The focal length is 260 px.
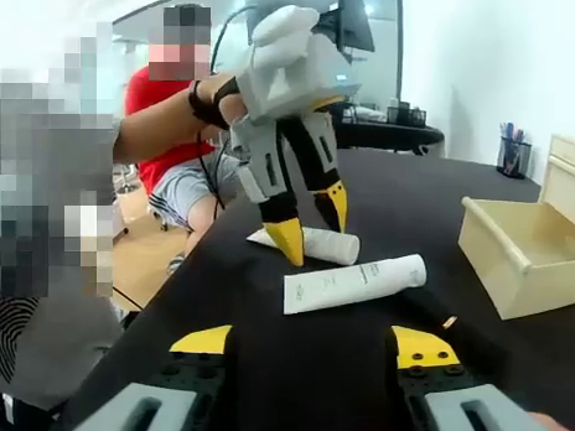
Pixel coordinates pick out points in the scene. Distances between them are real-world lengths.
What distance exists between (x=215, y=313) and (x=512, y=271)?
0.756ft

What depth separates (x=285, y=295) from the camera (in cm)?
19.8

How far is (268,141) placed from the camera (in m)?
0.192

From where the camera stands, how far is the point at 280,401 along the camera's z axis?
0.397 feet

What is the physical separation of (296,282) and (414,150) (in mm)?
1296

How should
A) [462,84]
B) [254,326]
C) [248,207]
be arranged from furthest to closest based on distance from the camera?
[462,84] → [248,207] → [254,326]

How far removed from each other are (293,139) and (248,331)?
6.43 inches

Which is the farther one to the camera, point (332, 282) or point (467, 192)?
point (467, 192)

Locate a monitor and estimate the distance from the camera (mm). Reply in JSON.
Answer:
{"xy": [361, 5], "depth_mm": 974}

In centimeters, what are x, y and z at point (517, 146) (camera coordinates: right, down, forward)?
(57.2, -17.4, 45.3)

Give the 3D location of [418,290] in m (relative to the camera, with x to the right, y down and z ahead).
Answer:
(0.109, 0.065, 0.196)

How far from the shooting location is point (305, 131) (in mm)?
219

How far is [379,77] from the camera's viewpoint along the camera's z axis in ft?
6.861

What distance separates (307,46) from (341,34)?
3.419 feet

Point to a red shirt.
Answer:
(144, 95)

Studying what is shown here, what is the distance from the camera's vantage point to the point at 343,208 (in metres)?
0.251

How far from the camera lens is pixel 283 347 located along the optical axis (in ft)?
0.518

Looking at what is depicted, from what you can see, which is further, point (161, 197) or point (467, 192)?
point (161, 197)

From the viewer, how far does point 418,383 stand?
56 mm
